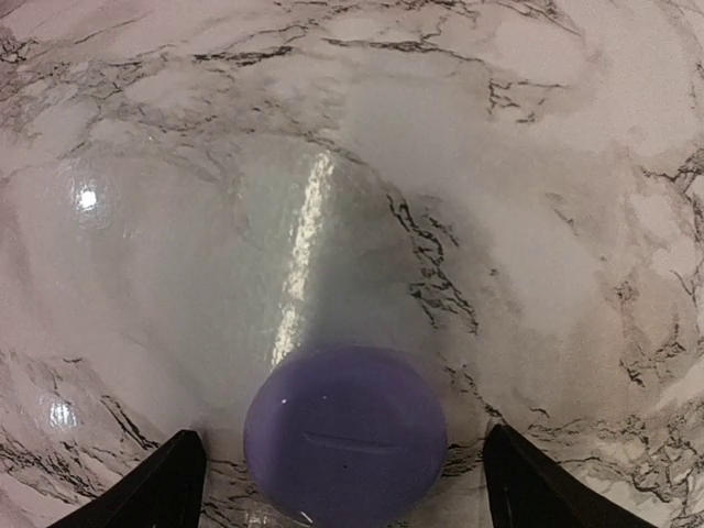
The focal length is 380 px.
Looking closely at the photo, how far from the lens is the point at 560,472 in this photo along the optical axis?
64 millimetres

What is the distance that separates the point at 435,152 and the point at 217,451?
10.4 centimetres

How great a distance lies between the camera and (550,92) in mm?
98

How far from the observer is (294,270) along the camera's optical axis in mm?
97

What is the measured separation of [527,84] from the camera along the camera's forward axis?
0.10 metres

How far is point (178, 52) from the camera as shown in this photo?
0.322 ft

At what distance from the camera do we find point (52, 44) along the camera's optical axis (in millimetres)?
98

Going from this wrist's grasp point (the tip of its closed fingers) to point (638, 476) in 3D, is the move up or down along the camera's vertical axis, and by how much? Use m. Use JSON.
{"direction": "down", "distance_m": 0.028}

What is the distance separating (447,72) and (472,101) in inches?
0.45

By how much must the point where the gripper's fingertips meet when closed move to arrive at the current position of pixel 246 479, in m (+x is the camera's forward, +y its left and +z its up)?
(0.002, 0.029, -0.011)

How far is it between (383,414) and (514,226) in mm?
61

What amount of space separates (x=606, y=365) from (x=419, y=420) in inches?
2.68

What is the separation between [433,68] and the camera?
0.10 m

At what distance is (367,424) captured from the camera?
0.252 feet

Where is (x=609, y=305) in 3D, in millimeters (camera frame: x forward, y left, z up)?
(97, -83, -13)

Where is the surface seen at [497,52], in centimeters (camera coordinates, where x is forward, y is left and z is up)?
(9.8, -4.8, 6.5)

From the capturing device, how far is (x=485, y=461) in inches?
3.74

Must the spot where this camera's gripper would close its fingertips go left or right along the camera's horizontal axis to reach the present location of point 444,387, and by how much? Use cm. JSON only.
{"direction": "right", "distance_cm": 2.6}

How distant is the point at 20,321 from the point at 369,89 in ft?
0.45

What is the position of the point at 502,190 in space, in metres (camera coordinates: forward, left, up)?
(0.097, -0.044, 0.020)

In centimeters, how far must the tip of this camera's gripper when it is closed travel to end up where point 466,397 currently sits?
3.6

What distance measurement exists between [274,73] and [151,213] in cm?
5.3
